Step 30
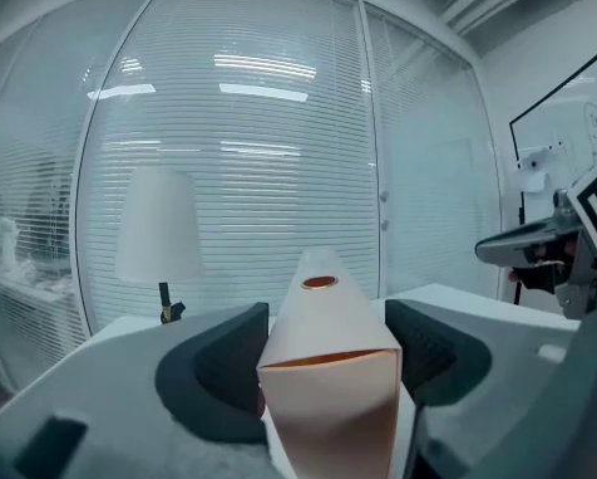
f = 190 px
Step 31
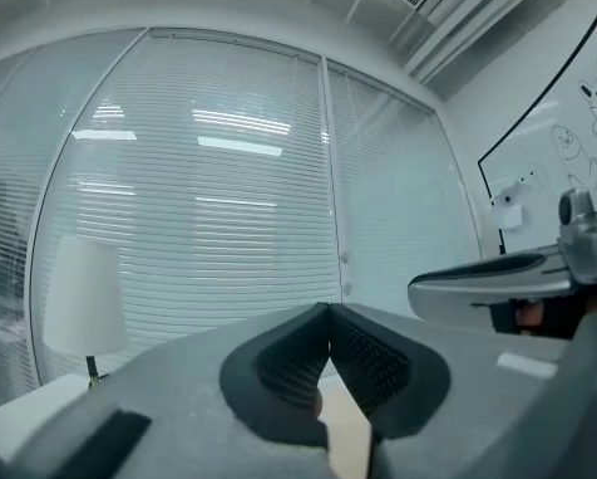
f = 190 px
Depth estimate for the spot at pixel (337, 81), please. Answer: Estimated at 83.7 cm.
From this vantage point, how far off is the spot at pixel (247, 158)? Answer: About 61.1 cm.
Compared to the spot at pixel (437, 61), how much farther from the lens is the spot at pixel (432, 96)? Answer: I'd say 26.7 cm.
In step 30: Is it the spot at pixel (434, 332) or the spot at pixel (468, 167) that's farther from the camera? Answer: The spot at pixel (468, 167) is the more distant one.
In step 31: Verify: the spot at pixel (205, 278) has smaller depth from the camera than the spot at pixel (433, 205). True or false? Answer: True
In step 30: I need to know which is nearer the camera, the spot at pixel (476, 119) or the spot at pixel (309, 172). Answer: That's the spot at pixel (309, 172).
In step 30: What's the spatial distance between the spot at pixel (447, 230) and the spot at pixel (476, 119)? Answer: Best guess: 86.9 cm.
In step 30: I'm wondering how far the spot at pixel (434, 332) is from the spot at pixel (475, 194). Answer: roughly 120.0 cm
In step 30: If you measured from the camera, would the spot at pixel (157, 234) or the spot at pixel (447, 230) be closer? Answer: That would be the spot at pixel (157, 234).
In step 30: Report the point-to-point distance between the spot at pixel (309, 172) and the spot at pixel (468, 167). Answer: Around 92.1 cm.
